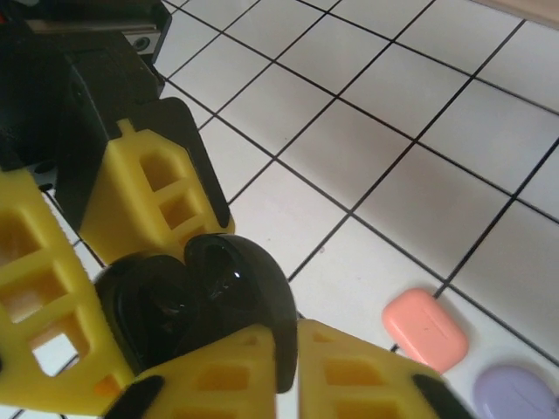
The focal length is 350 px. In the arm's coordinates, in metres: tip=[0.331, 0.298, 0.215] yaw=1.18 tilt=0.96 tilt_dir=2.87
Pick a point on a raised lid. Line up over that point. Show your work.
Raised lid: pixel (258, 289)
Spot straight below the gripper: (328, 375)
Gap right in the picture ≈ -0.004 m
Gap up in the picture ≈ 0.009 m
Picture right, in the arm's axes = (cos(yaw), sin(yaw)) = (cos(1.18), sin(1.18)) = (0.381, 0.925)
Picture up, in the arm's axes = (-sin(yaw), cos(yaw)) = (-0.925, 0.381)
Move = gap right × picture right + gap up × picture up = -0.004 × (0.381, 0.925) + 0.009 × (-0.925, 0.381) = (-0.010, 0.000) m
New position = tip + move = (0.331, 0.298) + (-0.010, 0.000) = (0.321, 0.298) m
Length of the move = √((-0.010)² + 0.000²) = 0.010 m
Lined up already (within 0.02 m)? 0.010 < 0.02, so yes
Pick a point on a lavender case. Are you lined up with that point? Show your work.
Lavender case: pixel (515, 394)
Spot straight below the gripper: (328, 375)
Gap right in the picture ≈ 0.123 m
Gap up in the picture ≈ -0.015 m
Picture right, in the arm's axes = (cos(yaw), sin(yaw)) = (cos(1.18), sin(1.18)) = (0.381, 0.925)
Picture up, in the arm's axes = (-sin(yaw), cos(yaw)) = (-0.925, 0.381)
Move = gap right × picture right + gap up × picture up = 0.123 × (0.381, 0.925) + (-0.015) × (-0.925, 0.381) = (0.061, 0.108) m
New position = tip + move = (0.331, 0.298) + (0.061, 0.108) = (0.392, 0.406) m
Length of the move = √(0.061² + 0.108²) = 0.124 m
Lined up (within 0.02 m)? 0.124 ≥ 0.02, so no
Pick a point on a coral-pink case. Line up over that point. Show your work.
Coral-pink case: pixel (427, 328)
Spot straight below the gripper: (328, 375)
Gap right in the picture ≈ 0.075 m
Gap up in the picture ≈ 0.028 m
Picture right, in the arm's axes = (cos(yaw), sin(yaw)) = (cos(1.18), sin(1.18)) = (0.381, 0.925)
Picture up, in the arm's axes = (-sin(yaw), cos(yaw)) = (-0.925, 0.381)
Move = gap right × picture right + gap up × picture up = 0.075 × (0.381, 0.925) + 0.028 × (-0.925, 0.381) = (0.003, 0.080) m
New position = tip + move = (0.331, 0.298) + (0.003, 0.080) = (0.334, 0.378) m
Length of the move = √(0.003² + 0.080²) = 0.080 m
Lined up already (within 0.02 m)? 0.080 ≥ 0.02, so no
